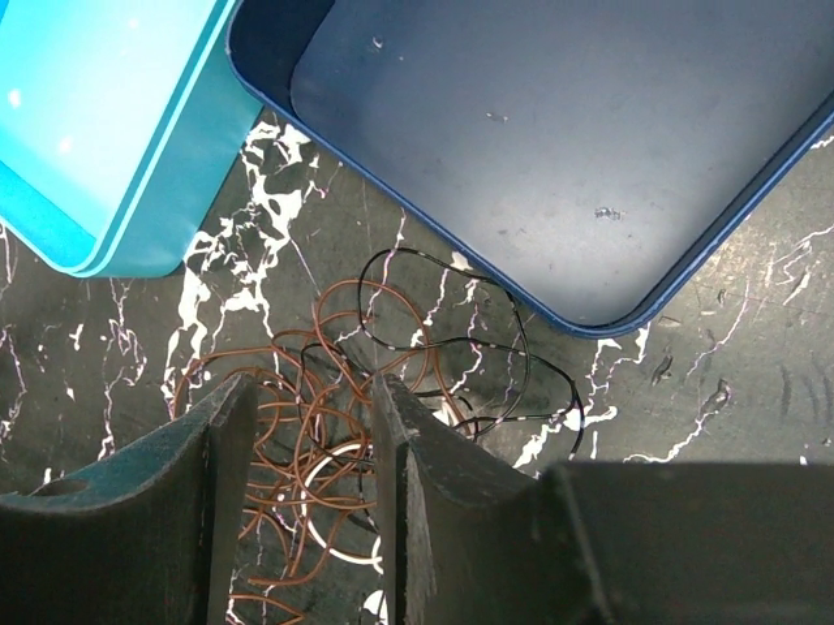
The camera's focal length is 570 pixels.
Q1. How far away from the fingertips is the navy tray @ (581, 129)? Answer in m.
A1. 0.156 m.

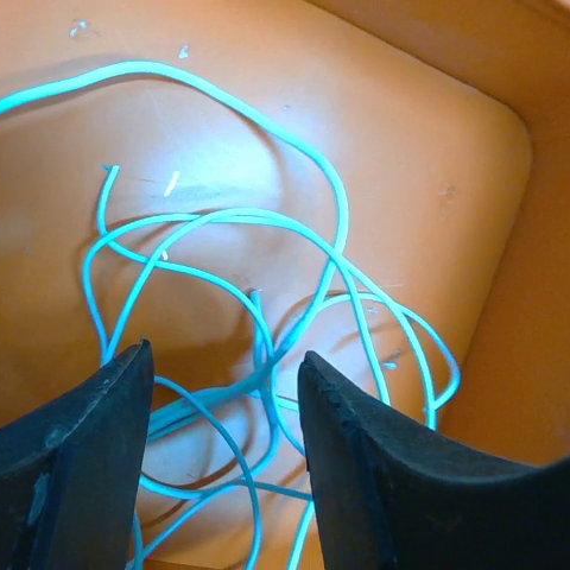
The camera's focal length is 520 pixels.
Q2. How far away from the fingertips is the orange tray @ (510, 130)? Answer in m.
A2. 0.128 m.

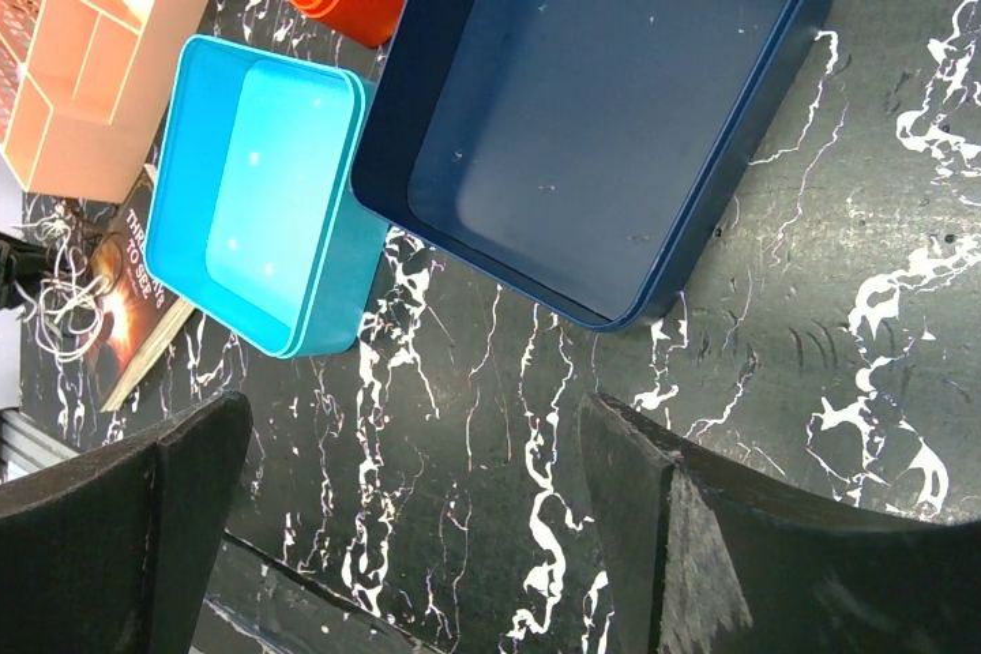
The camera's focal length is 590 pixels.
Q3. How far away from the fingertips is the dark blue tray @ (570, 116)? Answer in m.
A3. 0.232 m.

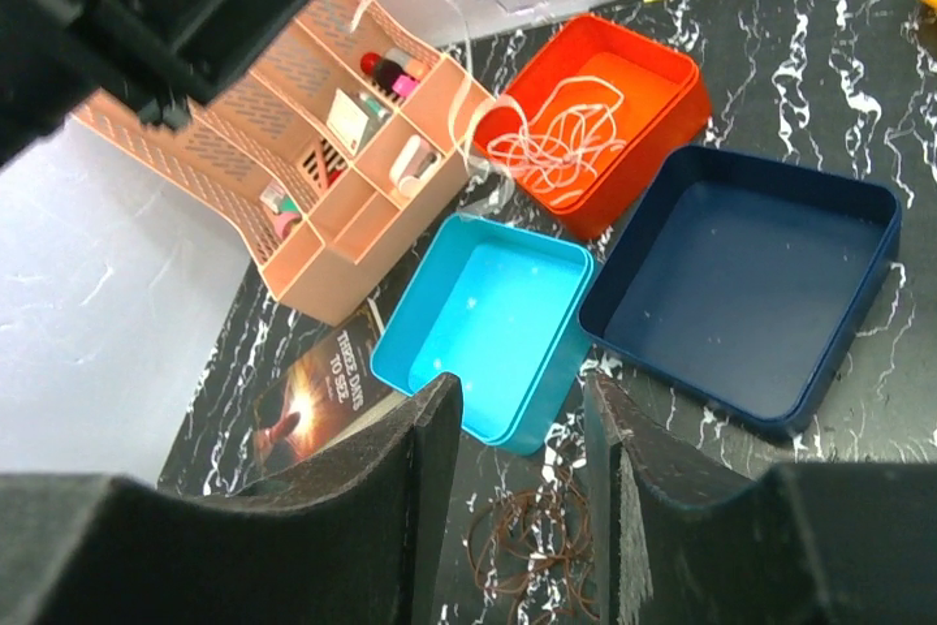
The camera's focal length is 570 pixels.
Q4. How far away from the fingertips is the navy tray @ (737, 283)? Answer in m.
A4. 0.355 m.

